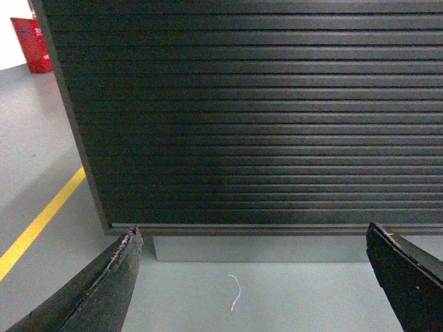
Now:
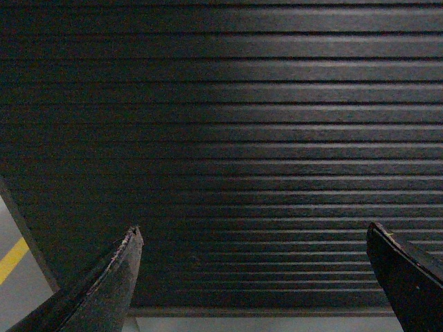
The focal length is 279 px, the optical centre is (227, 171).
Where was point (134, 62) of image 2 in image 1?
[174, 52]
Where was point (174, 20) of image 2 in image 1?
[200, 25]
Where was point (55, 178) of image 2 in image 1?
[114, 133]
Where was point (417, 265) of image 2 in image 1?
on the gripper
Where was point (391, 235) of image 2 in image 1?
on the gripper
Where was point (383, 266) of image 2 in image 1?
on the gripper
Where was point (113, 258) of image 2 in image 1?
on the gripper
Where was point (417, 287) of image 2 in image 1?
on the gripper
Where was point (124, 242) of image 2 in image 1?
on the gripper
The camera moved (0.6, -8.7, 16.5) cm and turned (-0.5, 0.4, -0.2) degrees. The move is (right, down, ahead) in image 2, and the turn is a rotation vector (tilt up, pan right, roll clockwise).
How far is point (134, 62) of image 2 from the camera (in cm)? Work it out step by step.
In image 1: (174, 52)
Lens distortion: small
Without the rotation = (174, 52) rotated by (0.5, -0.4, 0.2) degrees = (172, 49)
Parallax in x = 172 - 134 = 38 px
Pixels from centre = 172 - 227 = -55 px
Depth = (focal length × move right - pixels from centre × move ahead) / parallax = (279 × 0.6 - (-55) × 16.5) / 38 = (167.4 - (-907.5)) / 38 = 1074.9 / 38 = 28.3 cm
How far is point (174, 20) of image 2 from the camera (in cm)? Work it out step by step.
In image 1: (200, 25)
Lens distortion: small
Without the rotation = (200, 25) rotated by (0.5, -0.4, 0.2) degrees = (198, 22)
Parallax in x = 198 - 174 = 24 px
Pixels from centre = 198 - 227 = -29 px
Depth = (focal length × move right - pixels from centre × move ahead) / parallax = (279 × 0.6 - (-29) × 16.5) / 24 = (167.4 - (-478.5)) / 24 = 645.9 / 24 = 26.9 cm
